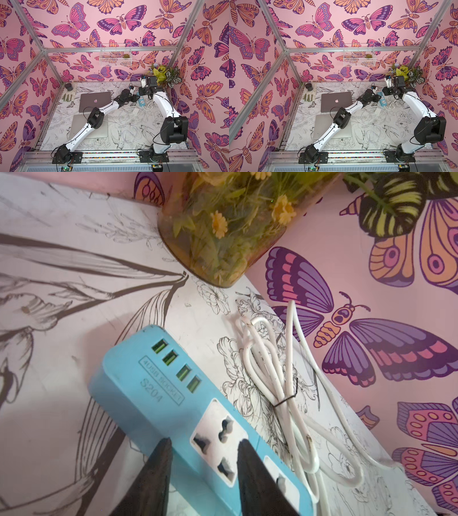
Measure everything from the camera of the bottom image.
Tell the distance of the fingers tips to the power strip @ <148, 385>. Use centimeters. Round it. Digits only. 4
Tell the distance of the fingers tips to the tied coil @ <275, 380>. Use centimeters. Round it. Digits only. 14
